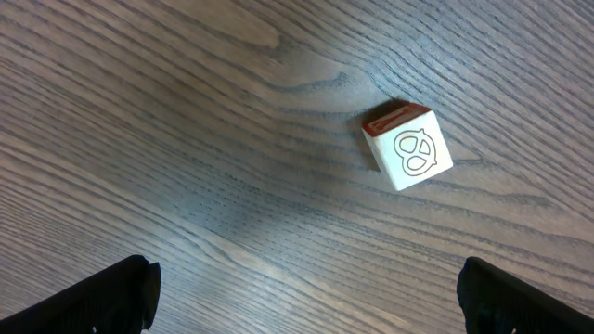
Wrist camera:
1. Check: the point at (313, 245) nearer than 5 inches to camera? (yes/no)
No.
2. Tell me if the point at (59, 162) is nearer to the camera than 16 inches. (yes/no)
Yes.
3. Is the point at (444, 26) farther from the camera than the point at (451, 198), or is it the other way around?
The point at (451, 198).
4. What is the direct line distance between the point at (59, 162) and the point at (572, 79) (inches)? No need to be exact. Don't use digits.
Eleven inches.
